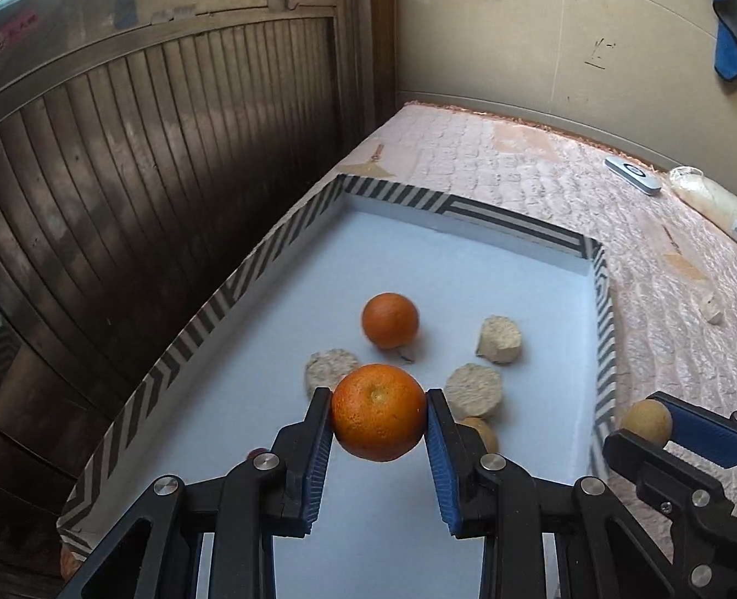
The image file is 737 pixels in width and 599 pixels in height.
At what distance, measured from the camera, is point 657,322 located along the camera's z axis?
8.03 inches

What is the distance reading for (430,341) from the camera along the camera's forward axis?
0.201m

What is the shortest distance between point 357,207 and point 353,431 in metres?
0.230

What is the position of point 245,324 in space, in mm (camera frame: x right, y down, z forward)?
(-81, 16, 212)

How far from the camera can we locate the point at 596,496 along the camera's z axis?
0.185 ft

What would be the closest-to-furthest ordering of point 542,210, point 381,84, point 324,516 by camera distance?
1. point 324,516
2. point 542,210
3. point 381,84

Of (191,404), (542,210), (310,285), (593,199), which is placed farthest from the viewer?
(593,199)

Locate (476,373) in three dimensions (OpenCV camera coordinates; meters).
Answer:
(0.056, 0.037, 0.164)

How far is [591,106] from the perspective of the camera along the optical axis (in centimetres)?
56.9

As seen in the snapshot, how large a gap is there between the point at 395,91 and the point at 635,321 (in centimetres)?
74.8

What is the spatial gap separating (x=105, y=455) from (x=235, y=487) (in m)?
0.122

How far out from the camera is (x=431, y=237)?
0.269 m

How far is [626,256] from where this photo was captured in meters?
0.259

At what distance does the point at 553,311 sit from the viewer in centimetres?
21.3

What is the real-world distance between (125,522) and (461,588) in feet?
0.451

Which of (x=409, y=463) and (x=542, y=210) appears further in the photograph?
(x=542, y=210)

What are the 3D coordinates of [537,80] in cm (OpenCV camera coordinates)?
(38.1, -51.2, 58.7)

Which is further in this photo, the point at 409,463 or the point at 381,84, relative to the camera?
the point at 381,84

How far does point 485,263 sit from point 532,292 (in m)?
0.043

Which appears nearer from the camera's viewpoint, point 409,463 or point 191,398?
point 409,463

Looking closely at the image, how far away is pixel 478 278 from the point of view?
0.776ft

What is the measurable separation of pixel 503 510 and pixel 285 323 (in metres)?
0.180

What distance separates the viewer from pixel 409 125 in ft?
1.582
